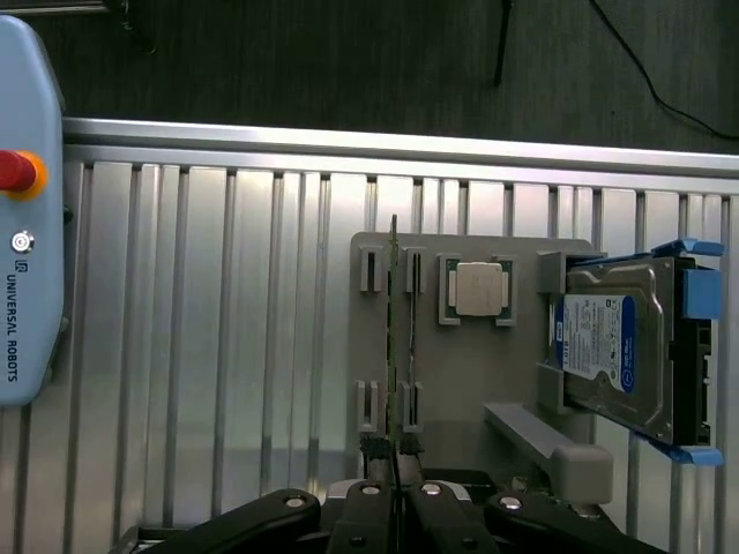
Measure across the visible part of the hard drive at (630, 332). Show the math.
True span ≈ 10.2 cm
Endpoints: (629, 427), (631, 258)
Span in pixels = √((631 - 629)² + (427 - 258)²) = 169 px
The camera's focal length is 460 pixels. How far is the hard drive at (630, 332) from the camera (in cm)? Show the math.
Distance = focal length · true span / span in pixels = 460 · 10.2 / 169 = 27.8 cm
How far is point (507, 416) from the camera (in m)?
0.355
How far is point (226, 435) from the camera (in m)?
0.376
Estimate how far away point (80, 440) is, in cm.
37.0
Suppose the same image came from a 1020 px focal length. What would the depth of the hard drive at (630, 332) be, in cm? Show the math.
Distance = focal length · true span / span in pixels = 1020 · 10.2 / 169 = 61.6 cm
